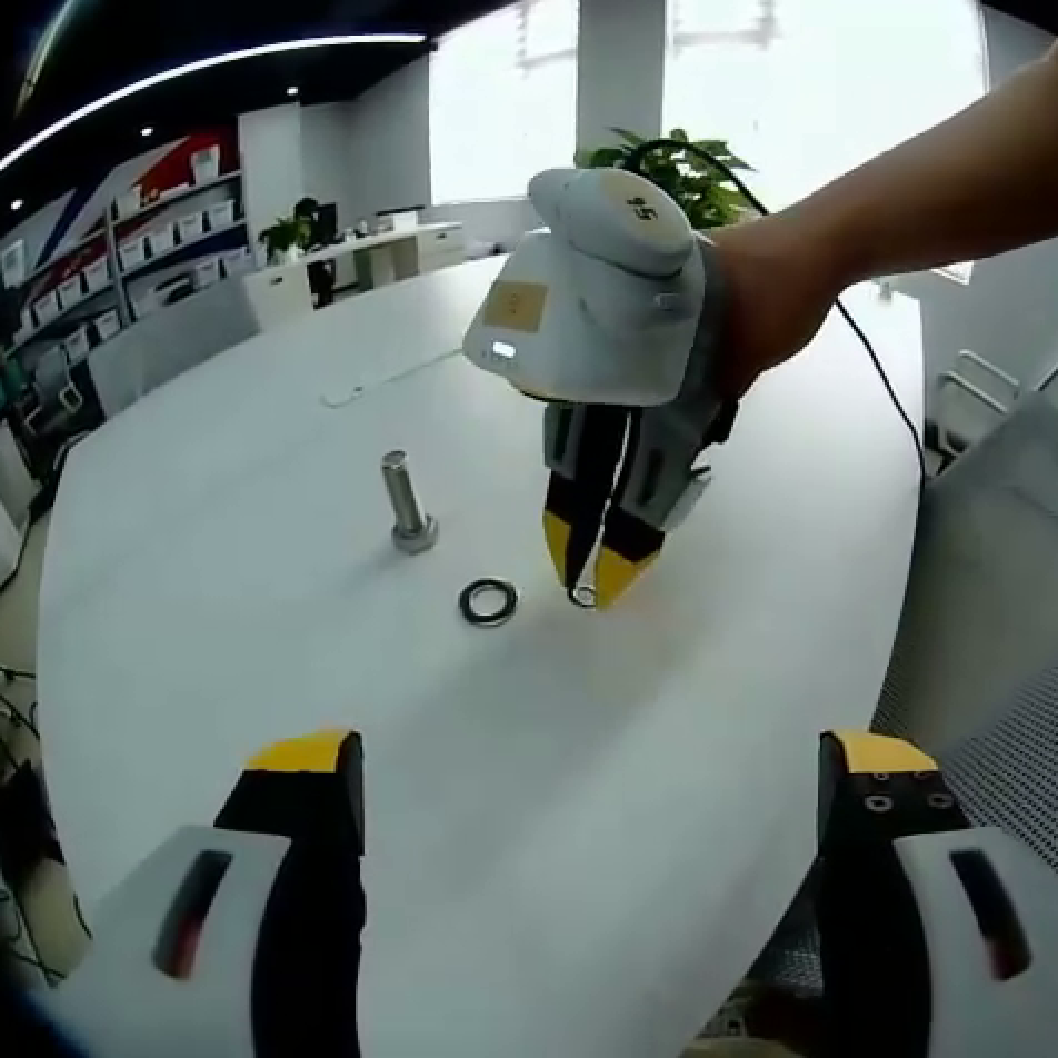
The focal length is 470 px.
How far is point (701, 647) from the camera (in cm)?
24.6
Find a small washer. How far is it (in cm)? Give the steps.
Pixel: (474, 590)
Edge pixels: (458, 602), (516, 602)
Apparent size = 516 − 458 = 58 px
Physical size ≈ 3.4 cm
Distance from the camera = focal length × physical size / apparent size = 470 × 3.4 / 58 = 27.6 cm
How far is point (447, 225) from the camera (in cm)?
235.8
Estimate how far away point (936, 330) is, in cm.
157.7
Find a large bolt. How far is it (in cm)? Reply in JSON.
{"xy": [414, 530], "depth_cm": 29.6}
